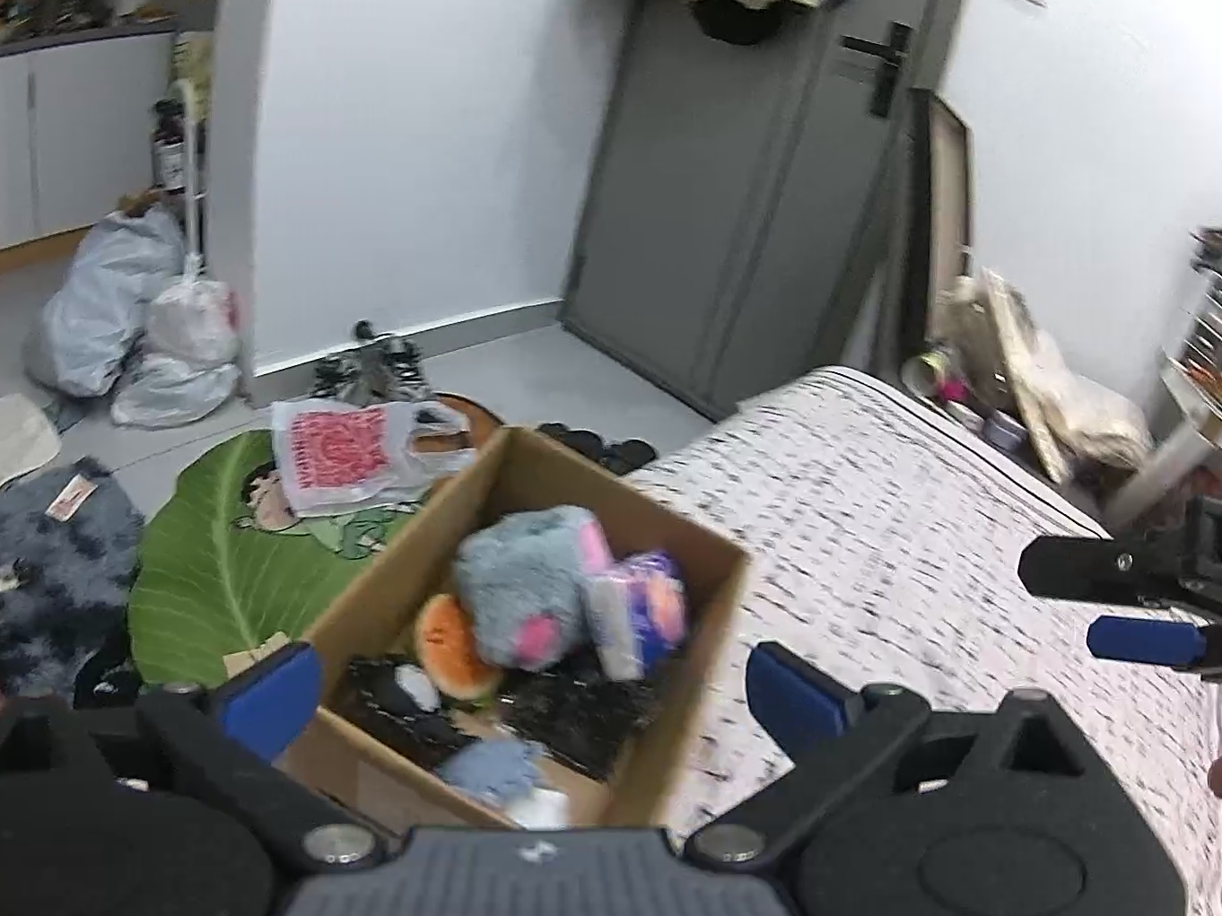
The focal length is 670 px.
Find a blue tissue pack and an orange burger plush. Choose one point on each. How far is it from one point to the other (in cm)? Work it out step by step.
Blue tissue pack: at (640, 614), depth ~ 31.9 cm
Orange burger plush: at (451, 649), depth ~ 33.4 cm
Gap in the image plane ~ 9.6 cm
Depth gap = 33.4 - 31.9 = 1.5 cm
Straight-line distance = sqrt(gap in the image plane**2 + depth gap**2) = sqrt(9.6**2 + 1.5**2) = 9.7 cm
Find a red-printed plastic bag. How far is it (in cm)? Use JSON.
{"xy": [348, 466], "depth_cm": 111.0}
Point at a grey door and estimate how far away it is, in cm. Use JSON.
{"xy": [734, 187], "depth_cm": 137.4}
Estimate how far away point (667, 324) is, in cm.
164.3
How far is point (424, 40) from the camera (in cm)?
106.8
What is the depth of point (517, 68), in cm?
125.6
